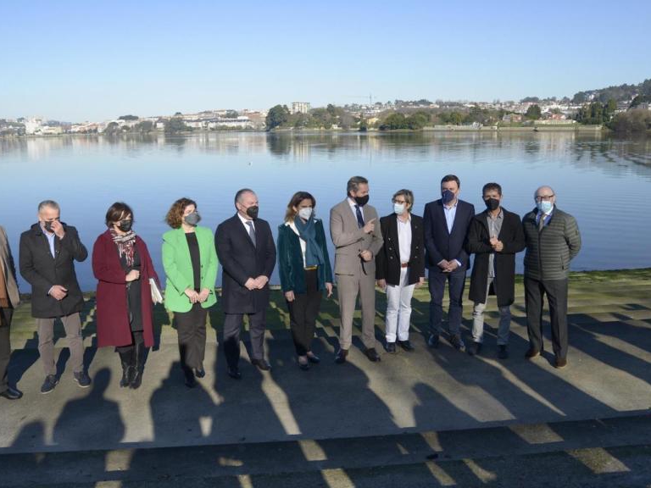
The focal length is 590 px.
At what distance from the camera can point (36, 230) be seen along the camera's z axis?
17.8ft

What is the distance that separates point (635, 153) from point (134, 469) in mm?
75884

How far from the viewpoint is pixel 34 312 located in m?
5.52

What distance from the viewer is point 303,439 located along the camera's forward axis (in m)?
4.56

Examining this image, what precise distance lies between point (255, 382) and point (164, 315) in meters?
3.29

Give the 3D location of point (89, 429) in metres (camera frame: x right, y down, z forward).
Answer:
(-1.93, 1.51, 4.74)

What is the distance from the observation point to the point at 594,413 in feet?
16.4

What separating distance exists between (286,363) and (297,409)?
111cm

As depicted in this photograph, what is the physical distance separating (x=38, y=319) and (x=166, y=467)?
2514 mm

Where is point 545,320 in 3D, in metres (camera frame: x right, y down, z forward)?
(2.82, 0.99, 7.65)

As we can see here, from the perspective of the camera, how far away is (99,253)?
18.1ft

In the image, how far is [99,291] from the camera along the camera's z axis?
219 inches

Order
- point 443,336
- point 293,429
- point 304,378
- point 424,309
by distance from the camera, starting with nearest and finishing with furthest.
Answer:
1. point 293,429
2. point 304,378
3. point 443,336
4. point 424,309

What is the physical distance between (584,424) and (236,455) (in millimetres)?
2717

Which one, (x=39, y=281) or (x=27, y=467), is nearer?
(x=27, y=467)

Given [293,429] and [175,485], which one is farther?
[293,429]

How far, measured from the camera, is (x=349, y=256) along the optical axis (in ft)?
20.5

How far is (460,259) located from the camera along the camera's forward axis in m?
6.72

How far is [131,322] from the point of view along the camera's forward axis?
5681 millimetres

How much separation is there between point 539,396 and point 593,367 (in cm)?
103

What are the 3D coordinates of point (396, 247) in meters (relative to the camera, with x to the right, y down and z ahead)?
(0.77, 0.04, 6.48)

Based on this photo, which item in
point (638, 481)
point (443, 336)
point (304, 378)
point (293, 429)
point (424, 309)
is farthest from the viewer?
point (424, 309)

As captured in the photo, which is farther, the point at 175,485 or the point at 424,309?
the point at 424,309
